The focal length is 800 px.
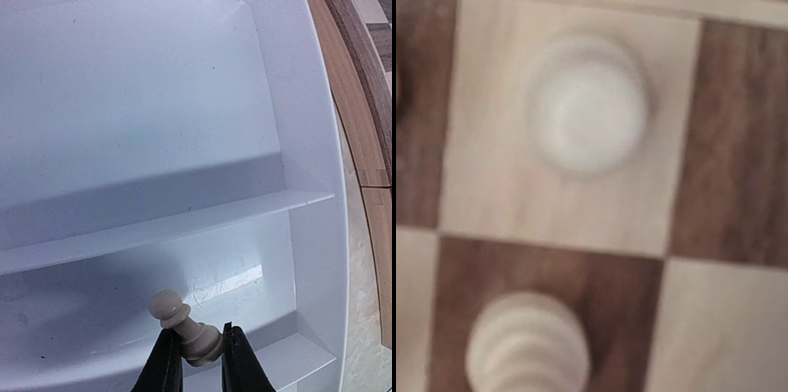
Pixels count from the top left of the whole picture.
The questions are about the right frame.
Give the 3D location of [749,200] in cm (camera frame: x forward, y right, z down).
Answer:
(10.4, 2.0, 0.1)

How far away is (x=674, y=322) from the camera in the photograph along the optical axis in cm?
10.6

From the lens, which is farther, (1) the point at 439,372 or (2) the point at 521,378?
(1) the point at 439,372

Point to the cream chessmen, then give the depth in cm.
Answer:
(530, 386), 8.3 cm

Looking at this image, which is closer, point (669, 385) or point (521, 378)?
point (521, 378)

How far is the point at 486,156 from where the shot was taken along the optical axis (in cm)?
10.0

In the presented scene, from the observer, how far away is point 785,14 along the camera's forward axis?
0.10 metres

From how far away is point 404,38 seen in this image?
0.316ft

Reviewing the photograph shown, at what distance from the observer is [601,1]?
0.10 m

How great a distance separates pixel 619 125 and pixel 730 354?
48 mm

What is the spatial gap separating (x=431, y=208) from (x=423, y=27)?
23 mm

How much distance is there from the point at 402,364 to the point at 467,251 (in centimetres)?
1.9

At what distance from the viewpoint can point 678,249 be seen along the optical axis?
4.11 inches

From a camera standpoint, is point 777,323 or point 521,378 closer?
point 521,378

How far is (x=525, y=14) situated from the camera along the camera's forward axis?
0.318 ft

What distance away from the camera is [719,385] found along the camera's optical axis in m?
0.11

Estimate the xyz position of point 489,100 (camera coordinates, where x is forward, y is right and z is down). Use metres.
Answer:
(0.099, -0.013, -0.012)
